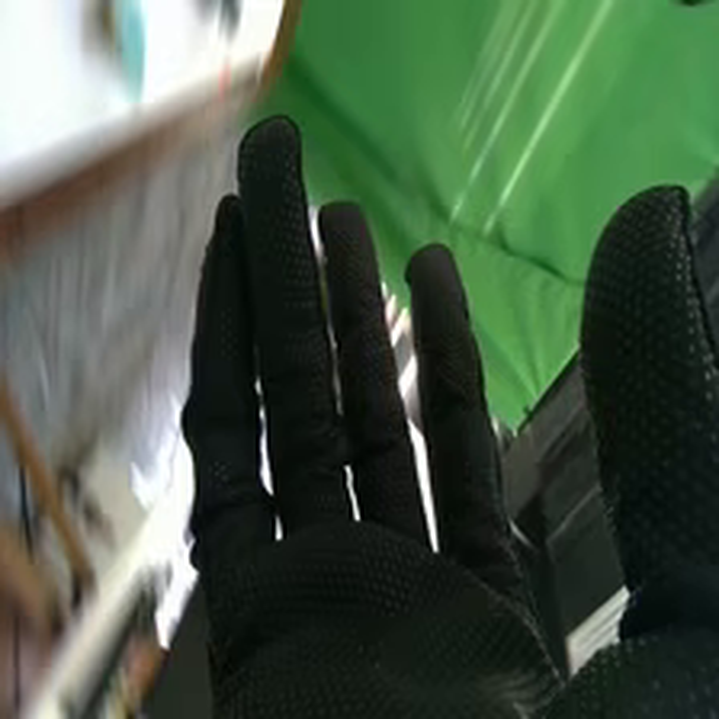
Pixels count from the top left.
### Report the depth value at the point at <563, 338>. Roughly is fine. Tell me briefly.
I'd say 1.4 m.

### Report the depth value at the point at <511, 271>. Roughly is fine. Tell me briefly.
I'd say 1.4 m.

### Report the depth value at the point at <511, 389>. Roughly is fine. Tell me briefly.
I'd say 1.5 m.

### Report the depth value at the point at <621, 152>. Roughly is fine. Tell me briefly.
I'd say 1.2 m.

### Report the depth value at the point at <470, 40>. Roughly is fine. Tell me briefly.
I'd say 1.2 m.

